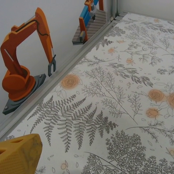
### Say which of the flower-print cloth seen at x=137, y=90 and the orange robot-arm stickers seen at x=21, y=69 is closer to the gripper's fingertips.
flower-print cloth

